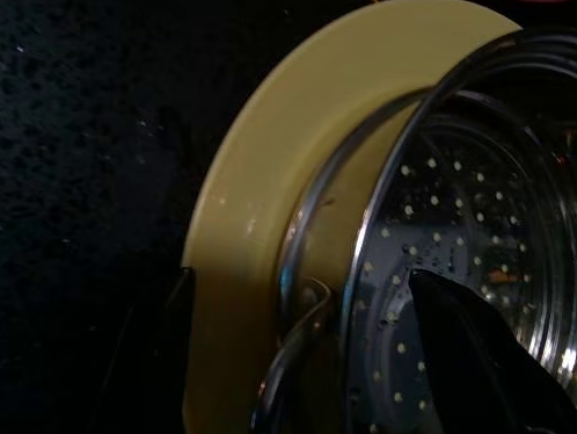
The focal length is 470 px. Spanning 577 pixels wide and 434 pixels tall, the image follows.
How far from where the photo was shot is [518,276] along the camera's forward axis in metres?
0.19

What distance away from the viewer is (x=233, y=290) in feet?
0.40

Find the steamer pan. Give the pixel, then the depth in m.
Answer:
(497, 255), 0.181 m

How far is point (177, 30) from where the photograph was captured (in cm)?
13.7

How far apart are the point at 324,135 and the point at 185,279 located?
6.3 centimetres

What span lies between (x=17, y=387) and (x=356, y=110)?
0.12 metres

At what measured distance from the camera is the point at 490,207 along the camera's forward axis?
7.00 inches

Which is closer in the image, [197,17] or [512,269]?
[197,17]

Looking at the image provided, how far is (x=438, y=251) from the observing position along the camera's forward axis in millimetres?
167

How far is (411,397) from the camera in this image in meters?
0.16

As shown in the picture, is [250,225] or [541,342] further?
[541,342]

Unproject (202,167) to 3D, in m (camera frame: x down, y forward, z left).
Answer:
(-0.015, 0.141, 0.026)

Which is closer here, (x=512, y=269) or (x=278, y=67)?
(x=278, y=67)

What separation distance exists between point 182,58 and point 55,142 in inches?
1.73

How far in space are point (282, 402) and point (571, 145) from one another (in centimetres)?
14.4

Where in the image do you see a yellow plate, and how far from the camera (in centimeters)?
(243, 208), 12.7 centimeters

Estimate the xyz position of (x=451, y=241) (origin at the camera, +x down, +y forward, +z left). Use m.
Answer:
(0.009, 0.169, -0.058)

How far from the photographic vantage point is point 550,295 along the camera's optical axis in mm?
190

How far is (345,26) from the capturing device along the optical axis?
144 mm
